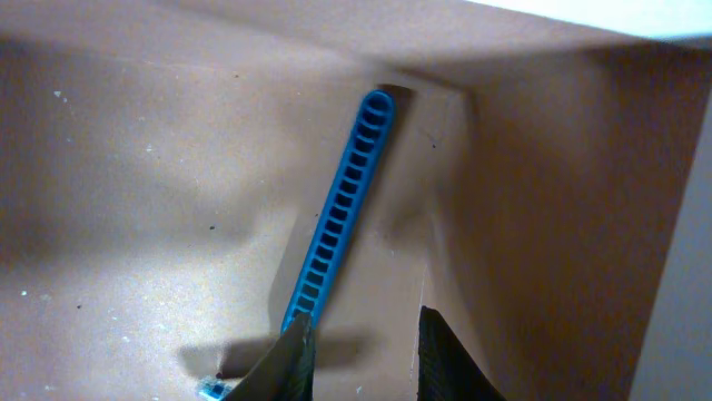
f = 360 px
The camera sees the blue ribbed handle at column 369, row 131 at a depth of 12.0 cm.
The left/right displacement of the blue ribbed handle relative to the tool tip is 0.6 cm to the right.
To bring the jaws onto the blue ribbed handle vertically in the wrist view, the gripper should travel 4.1 cm up.
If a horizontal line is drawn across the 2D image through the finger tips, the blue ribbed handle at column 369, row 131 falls above it.
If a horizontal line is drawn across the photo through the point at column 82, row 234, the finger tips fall below it.
